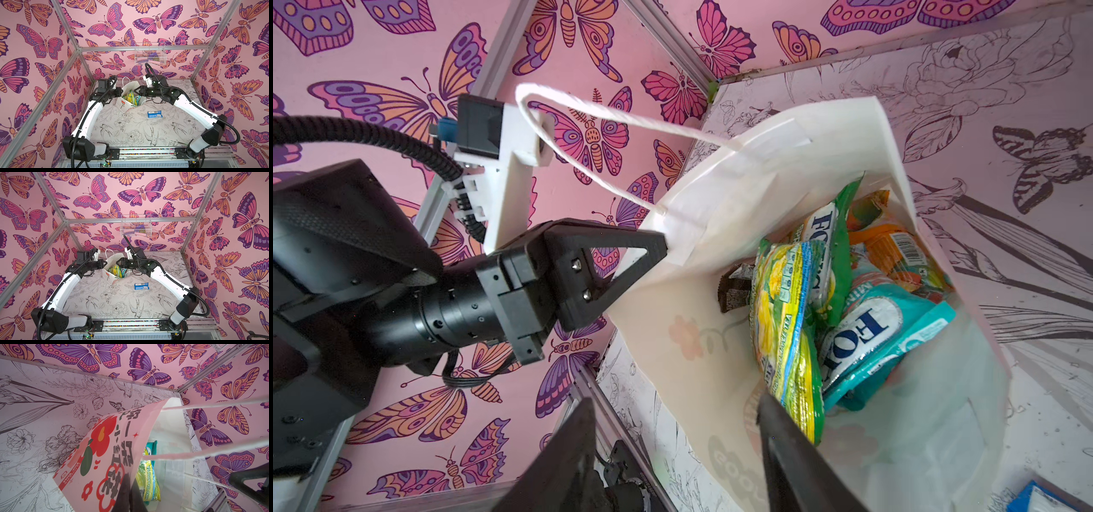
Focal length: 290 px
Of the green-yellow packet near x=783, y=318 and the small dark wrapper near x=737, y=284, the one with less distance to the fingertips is the green-yellow packet.
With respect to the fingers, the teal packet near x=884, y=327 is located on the right.
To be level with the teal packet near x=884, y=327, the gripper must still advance 0.081 meters.
